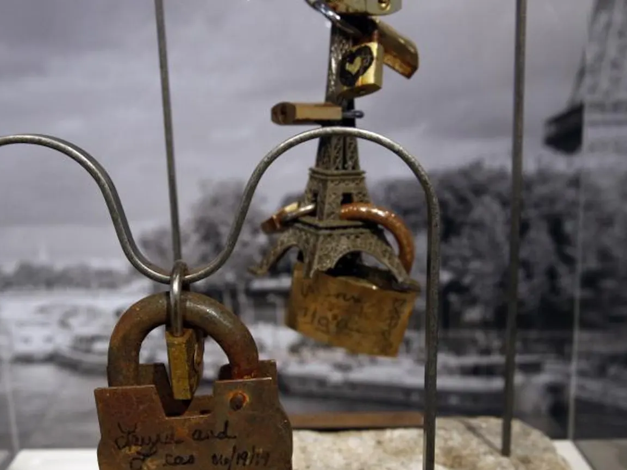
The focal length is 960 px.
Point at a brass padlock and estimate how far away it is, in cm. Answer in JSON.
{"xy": [194, 438], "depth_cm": 42.7}
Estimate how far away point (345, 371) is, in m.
0.793
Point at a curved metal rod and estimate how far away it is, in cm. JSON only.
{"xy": [56, 146], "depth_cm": 42.2}
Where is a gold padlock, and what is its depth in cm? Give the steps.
Position in the image: (356, 295)
Endpoints: (324, 342), (407, 228)
Size in pixels = sqrt((407 - 324)**2 + (342 - 228)**2) = 141 px
Real size ~ 8.4 cm
Distance from the camera = focal length * real size / size in pixels = 960 * 8.4 / 141 = 57.2 cm
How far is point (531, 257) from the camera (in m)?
0.746
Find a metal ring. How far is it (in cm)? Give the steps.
Position in the image: (176, 297)
Endpoints: (174, 334), (178, 260)
Size in pixels = sqrt((178 - 174)**2 + (334 - 260)**2) = 74 px
Real size ~ 3.2 cm
Distance from the camera = focal length * real size / size in pixels = 960 * 3.2 / 74 = 41.5 cm
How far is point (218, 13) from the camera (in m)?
0.696
